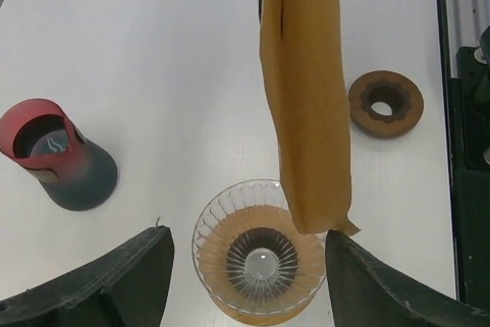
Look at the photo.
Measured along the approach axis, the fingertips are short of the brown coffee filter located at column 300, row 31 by 3.4 centimetres.
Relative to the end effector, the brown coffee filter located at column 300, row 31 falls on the right.
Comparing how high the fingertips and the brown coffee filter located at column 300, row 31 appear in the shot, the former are lower.
